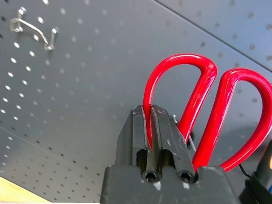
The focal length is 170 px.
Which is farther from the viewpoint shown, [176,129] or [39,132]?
[39,132]

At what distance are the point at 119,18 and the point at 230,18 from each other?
127mm

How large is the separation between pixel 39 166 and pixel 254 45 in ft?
1.27

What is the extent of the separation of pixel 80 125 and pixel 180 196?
23.9 centimetres

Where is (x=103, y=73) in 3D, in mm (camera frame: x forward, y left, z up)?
(234, 45, 41)

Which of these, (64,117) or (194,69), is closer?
(194,69)

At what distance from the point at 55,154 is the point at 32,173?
0.254 ft

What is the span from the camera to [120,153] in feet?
0.26

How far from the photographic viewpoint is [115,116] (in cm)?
25.5

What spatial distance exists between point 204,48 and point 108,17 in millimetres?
123

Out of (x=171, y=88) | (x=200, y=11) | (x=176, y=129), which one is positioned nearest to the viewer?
(x=176, y=129)

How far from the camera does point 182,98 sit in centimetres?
23.1

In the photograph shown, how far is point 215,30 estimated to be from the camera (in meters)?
0.19

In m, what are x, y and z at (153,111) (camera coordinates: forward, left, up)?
(0.111, -0.012, -0.006)

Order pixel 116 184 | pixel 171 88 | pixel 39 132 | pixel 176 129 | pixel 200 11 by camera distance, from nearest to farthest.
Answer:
pixel 116 184 → pixel 176 129 → pixel 200 11 → pixel 171 88 → pixel 39 132

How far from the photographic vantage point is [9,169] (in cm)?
32.7

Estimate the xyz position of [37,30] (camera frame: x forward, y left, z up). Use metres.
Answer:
(0.225, 0.132, 0.097)

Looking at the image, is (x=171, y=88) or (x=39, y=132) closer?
(x=171, y=88)

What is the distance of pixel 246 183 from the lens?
200 millimetres

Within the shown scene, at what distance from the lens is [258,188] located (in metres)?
0.19

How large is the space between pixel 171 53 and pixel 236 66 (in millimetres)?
79

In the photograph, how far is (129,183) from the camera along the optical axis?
0.186 feet

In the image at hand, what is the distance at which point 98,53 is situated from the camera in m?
0.23
